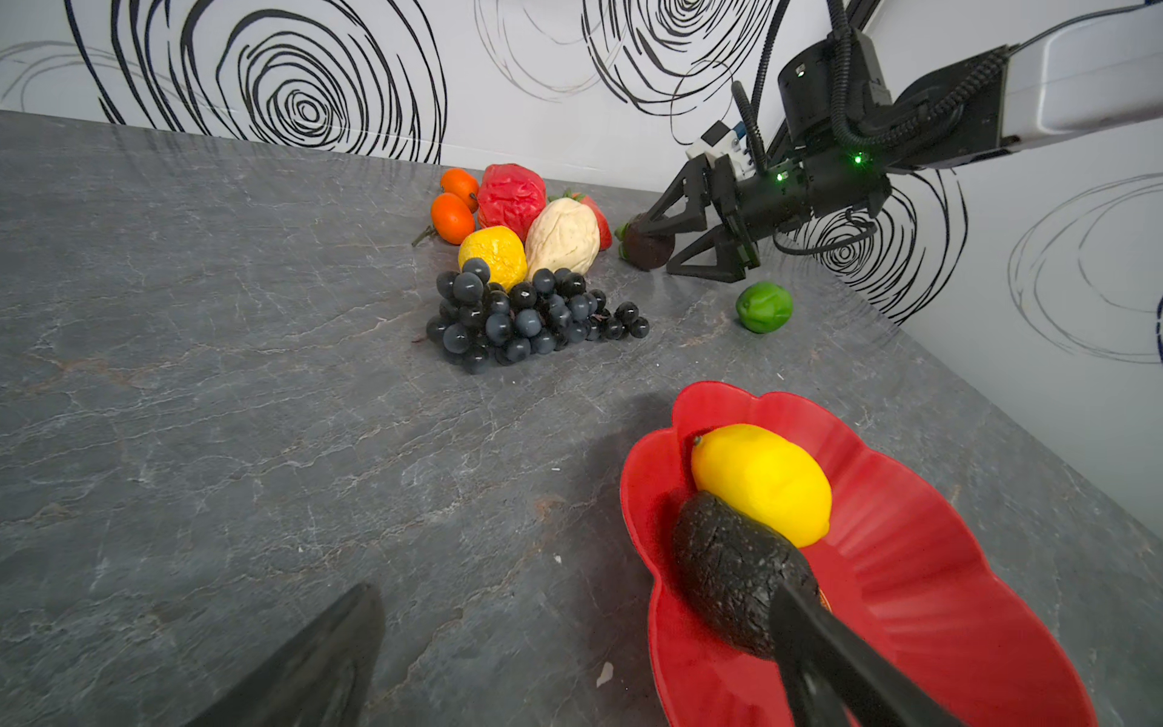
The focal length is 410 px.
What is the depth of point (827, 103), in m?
0.332
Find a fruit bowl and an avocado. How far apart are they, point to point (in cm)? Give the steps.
Fruit bowl: pixel (910, 584), depth: about 26.3 cm
Avocado: pixel (736, 558), depth: about 19.5 cm
Difference across the image: about 14.7 cm
Depth difference = 26.3 - 19.5 = 6.8 cm
Total distance = sqrt(difference across the image^2 + depth difference^2) = sqrt(14.7^2 + 6.8^2) = 16.2 cm
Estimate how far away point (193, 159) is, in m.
0.361
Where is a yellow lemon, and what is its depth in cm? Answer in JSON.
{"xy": [748, 465], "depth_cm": 23.1}
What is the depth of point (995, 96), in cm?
25.8
